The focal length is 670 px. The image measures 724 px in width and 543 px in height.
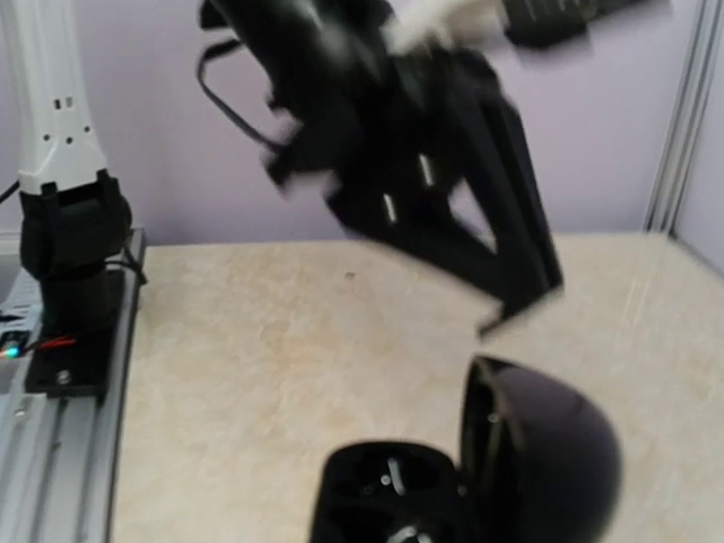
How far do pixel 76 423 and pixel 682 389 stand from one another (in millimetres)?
530

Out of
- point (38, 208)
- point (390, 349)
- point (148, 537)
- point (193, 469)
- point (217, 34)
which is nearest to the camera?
point (148, 537)

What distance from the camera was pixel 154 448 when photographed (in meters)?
0.472

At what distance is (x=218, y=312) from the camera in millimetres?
642

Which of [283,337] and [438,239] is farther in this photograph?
[283,337]

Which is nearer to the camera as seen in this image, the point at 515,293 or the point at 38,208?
the point at 515,293

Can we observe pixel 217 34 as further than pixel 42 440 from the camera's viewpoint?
Yes

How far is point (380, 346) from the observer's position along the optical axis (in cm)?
61.2

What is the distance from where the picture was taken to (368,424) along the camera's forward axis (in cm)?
51.5

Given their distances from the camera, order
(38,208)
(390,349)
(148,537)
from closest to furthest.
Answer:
1. (148,537)
2. (38,208)
3. (390,349)

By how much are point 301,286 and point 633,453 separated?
36.6 cm

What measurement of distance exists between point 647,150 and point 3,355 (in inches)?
33.50

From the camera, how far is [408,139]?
228 mm

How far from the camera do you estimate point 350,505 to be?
0.279ft

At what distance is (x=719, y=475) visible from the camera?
48.0 cm

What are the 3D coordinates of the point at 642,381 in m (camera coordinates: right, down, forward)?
(0.262, 0.103, 0.589)

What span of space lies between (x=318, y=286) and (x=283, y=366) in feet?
0.470

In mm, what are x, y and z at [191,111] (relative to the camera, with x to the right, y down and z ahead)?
(-196, -183, 740)

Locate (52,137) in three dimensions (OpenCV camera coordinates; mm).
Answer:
(-240, -104, 485)

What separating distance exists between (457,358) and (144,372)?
278 mm

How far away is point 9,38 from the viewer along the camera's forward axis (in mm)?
457

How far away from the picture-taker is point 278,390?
21.42 inches

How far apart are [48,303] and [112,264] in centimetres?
13.0
